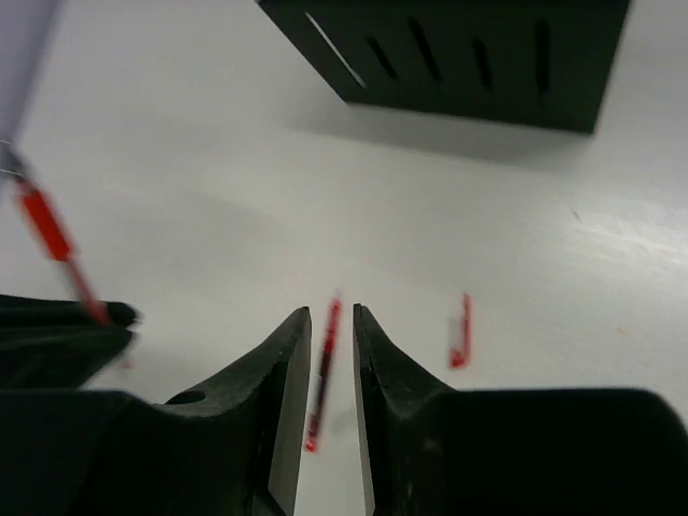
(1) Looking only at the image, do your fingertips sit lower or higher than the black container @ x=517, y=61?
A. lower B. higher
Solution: A
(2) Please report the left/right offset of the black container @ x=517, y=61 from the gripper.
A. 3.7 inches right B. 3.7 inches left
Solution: A
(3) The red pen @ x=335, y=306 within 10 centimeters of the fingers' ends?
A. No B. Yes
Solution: A
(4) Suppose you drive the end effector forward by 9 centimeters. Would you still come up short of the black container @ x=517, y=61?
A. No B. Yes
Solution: B
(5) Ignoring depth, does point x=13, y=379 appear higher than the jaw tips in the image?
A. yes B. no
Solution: B
